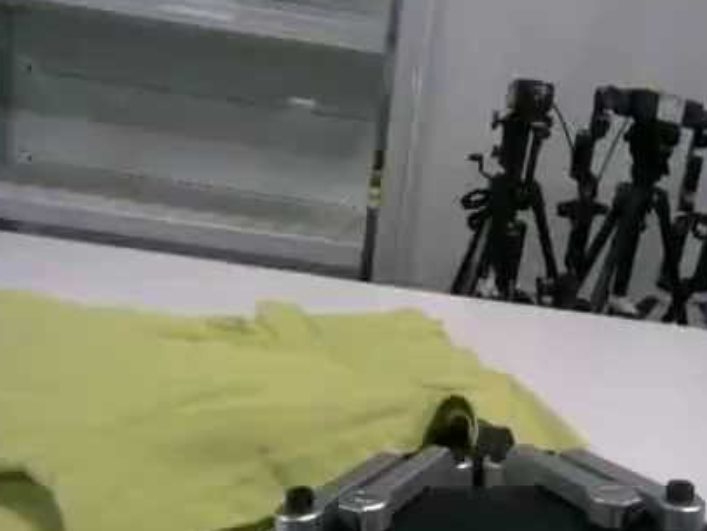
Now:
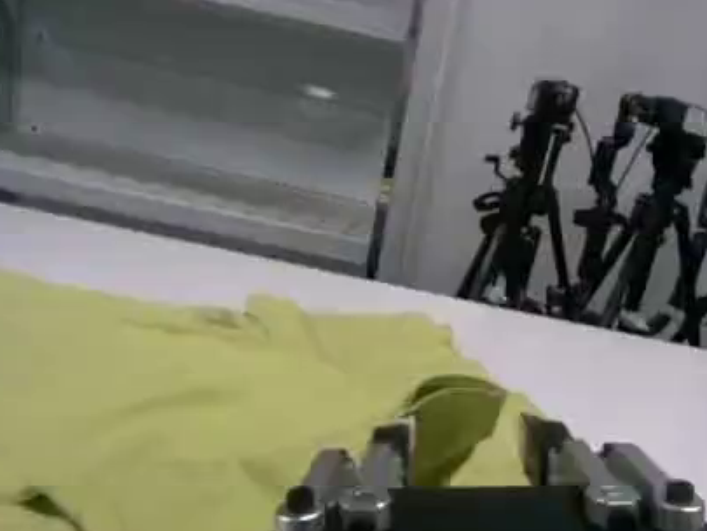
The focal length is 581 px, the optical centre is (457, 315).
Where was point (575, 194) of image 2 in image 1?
[557, 187]
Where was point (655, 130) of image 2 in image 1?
[630, 120]
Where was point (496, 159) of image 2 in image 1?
[479, 158]
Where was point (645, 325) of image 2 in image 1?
[633, 308]
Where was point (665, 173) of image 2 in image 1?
[643, 161]
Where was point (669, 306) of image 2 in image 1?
[656, 289]
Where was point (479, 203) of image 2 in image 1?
[465, 201]
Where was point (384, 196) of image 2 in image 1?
[374, 200]
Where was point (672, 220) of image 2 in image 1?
[653, 207]
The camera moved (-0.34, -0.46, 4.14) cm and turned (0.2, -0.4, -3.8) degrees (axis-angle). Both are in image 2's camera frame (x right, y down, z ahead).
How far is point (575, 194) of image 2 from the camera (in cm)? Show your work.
In image 1: (557, 187)
Lens distortion: small
Without the rotation = (557, 187) rotated by (-0.2, 0.4, 3.8) degrees = (569, 196)
Parallax in x = 569 − 575 = -6 px, too small to triangulate
Depth by eye ≈ 147.1 cm
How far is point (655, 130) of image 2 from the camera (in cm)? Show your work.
In image 1: (630, 120)
Lens distortion: small
Without the rotation = (630, 120) rotated by (-0.2, 0.4, 3.8) degrees = (647, 134)
Parallax in x = 647 − 655 = -8 px, too small to triangulate
Depth by eye ≈ 112.4 cm
